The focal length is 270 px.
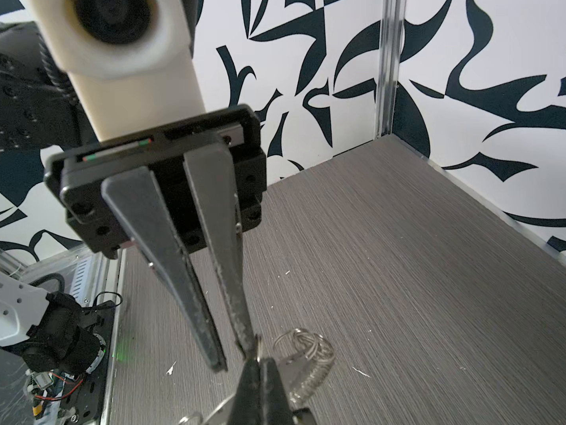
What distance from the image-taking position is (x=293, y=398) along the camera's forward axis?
24.6 cm

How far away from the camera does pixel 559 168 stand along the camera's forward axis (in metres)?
0.421

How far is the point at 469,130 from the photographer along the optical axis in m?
0.534

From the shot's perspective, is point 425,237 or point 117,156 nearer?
point 117,156

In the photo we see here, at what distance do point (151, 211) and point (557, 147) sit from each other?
0.550 m

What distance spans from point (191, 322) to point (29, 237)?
30.51 inches

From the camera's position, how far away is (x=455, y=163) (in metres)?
0.588

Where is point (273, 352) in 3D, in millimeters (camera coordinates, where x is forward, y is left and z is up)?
(401, 16, -201)

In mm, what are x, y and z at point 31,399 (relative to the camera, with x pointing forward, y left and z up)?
(408, 427, -297)

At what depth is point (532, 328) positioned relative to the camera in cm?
36.9

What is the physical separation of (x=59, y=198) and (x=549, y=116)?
0.576 m

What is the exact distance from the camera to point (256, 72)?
0.571 meters

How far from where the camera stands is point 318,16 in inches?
21.68

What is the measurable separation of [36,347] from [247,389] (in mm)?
445

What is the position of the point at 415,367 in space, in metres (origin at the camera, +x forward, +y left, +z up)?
(0.360, -0.173, -0.192)

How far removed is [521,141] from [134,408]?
2.363 ft

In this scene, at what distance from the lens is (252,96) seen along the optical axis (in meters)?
0.596

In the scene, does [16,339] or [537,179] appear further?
[537,179]

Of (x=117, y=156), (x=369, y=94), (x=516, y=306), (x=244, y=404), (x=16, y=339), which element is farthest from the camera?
(x=369, y=94)

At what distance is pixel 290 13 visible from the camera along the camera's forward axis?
52.9cm

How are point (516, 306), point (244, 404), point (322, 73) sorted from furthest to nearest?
point (322, 73)
point (516, 306)
point (244, 404)

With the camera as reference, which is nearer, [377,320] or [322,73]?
[377,320]

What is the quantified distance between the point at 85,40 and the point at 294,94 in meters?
0.600
